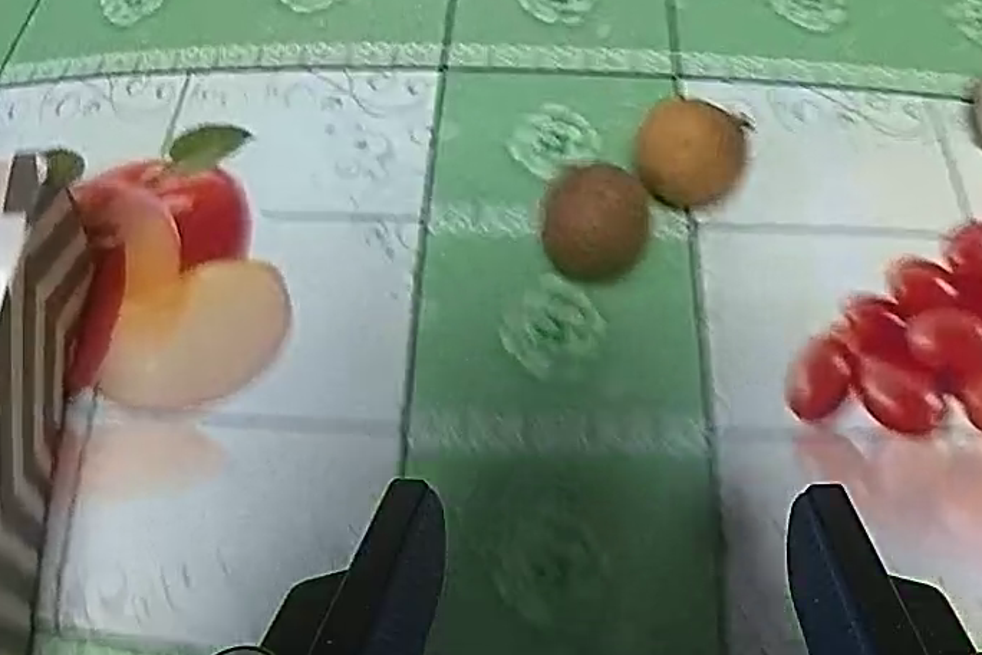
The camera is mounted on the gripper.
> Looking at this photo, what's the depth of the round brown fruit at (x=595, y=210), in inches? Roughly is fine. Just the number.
7
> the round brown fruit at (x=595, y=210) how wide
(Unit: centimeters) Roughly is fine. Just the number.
2
